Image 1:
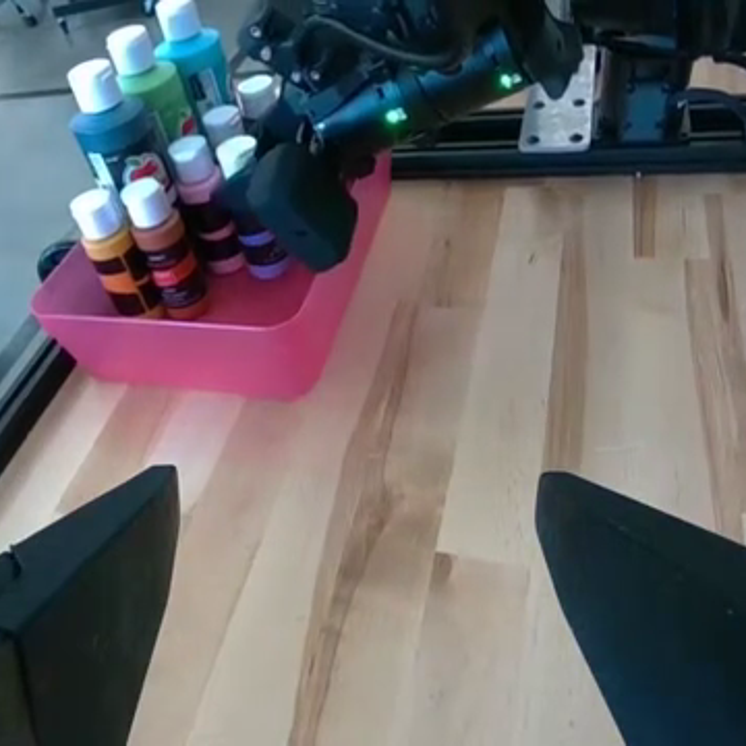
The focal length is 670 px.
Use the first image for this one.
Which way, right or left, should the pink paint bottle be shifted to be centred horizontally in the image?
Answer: Right.
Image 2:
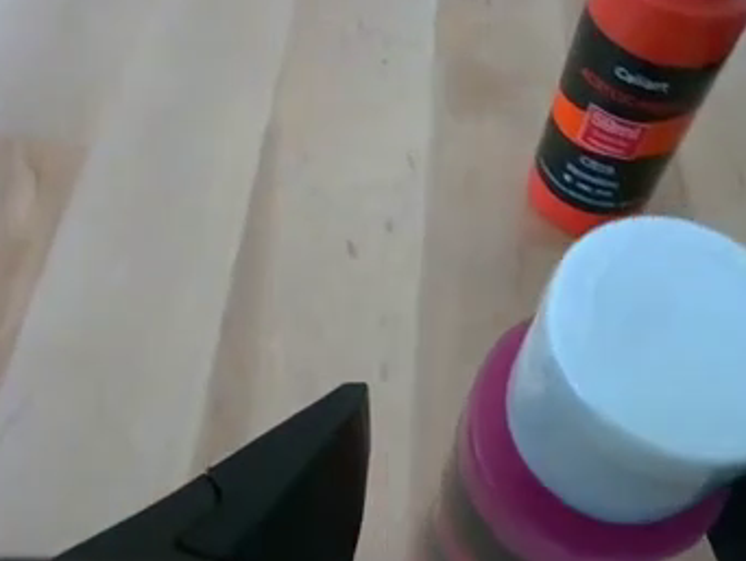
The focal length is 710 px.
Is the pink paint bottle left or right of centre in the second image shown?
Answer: Right.
